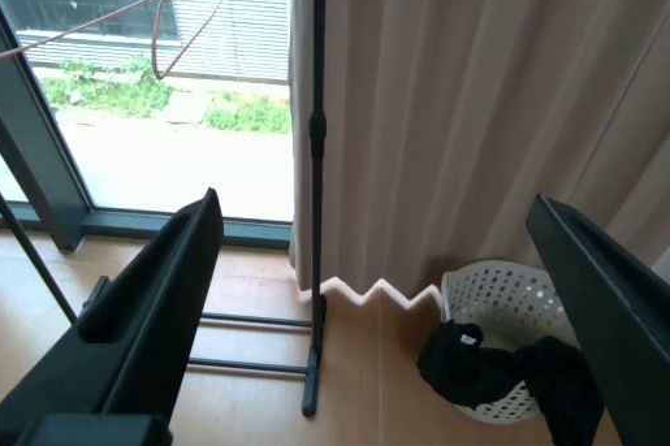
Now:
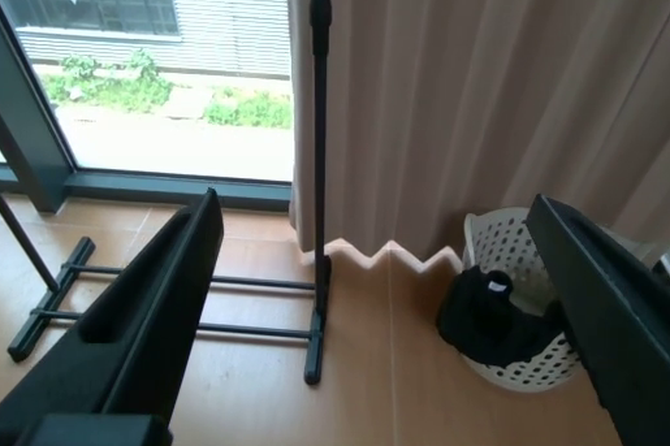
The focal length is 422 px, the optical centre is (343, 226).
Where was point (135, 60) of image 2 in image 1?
[135, 64]
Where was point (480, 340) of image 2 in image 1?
[453, 377]
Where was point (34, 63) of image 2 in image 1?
[34, 66]
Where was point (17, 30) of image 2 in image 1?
[17, 33]
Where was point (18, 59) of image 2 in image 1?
[17, 63]
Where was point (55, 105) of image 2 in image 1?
[55, 110]
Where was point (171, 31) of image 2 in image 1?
[170, 36]
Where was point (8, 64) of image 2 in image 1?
[7, 69]
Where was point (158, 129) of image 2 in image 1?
[158, 130]
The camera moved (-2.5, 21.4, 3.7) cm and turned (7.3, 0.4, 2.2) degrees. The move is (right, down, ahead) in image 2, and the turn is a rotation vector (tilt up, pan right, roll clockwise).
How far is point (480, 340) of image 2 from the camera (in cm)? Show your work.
In image 1: (453, 377)
Lens distortion: small
Corrected for the turn = (453, 377) rotated by (-7.3, -0.4, -2.2) degrees = (463, 436)
Disparity in y = 436 - 340 = 96 px
Pixels from centre = 436 - 226 = 210 px
Depth = (focal length * move down - pixels from centre * move ahead) / disparity = (422 * 21.4 - 210 * 3.7) / 96 = (9030.8 - 777) / 96 = 8253.8 / 96 = 86.0 cm
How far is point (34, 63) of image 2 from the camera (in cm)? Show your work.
In image 1: (34, 66)
Lens distortion: small
Corrected for the turn = (34, 66) rotated by (-7.3, -0.4, -2.2) degrees = (36, 136)
Disparity in y = 136 - 63 = 73 px
Pixels from centre = 136 - 226 = -90 px
Depth = (focal length * move down - pixels from centre * move ahead) / disparity = (422 * 21.4 - (-90) * 3.7) / 73 = (9030.8 - (-333)) / 73 = 9363.8 / 73 = 128.3 cm
